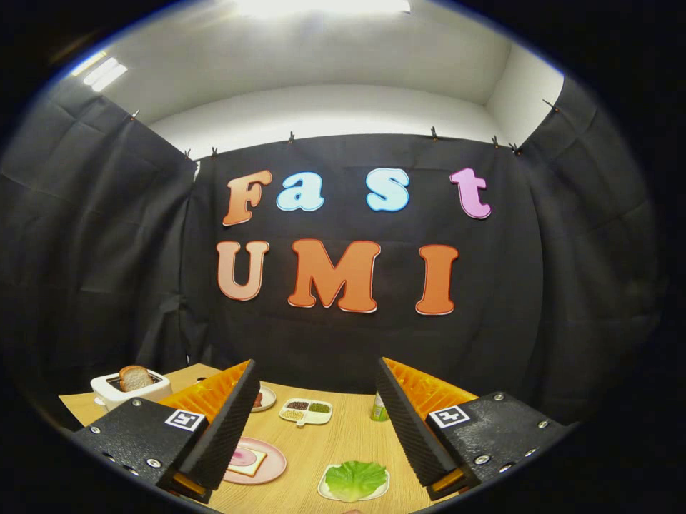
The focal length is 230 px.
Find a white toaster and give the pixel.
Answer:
(129, 390)

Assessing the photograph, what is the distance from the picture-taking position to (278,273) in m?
1.02

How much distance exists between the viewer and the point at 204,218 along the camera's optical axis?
121.0 cm

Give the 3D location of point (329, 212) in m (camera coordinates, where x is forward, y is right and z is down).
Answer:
(1.024, -0.056, -0.228)

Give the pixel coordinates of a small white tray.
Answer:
(326,490)

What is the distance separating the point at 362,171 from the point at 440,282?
66.1cm

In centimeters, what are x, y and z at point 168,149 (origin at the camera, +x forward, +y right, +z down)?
(105.7, -111.2, -84.1)

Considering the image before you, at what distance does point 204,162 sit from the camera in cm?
135.5

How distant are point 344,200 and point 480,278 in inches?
27.58

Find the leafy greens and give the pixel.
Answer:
[356, 479]

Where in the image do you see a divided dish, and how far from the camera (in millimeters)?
(306, 410), 585 millimeters

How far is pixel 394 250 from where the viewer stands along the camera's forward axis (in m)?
0.93

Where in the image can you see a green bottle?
[379,408]

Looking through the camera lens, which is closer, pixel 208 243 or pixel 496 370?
pixel 496 370

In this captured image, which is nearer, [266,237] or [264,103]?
[266,237]

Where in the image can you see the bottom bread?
(248,462)

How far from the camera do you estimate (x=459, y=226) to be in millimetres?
902

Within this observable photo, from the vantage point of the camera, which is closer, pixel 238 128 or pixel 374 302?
pixel 374 302

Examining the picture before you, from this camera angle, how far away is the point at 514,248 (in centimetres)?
83.3

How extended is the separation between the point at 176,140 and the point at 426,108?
7.647ft

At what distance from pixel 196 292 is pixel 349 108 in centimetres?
182.6

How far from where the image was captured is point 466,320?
826 mm

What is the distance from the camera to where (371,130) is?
4.529 feet
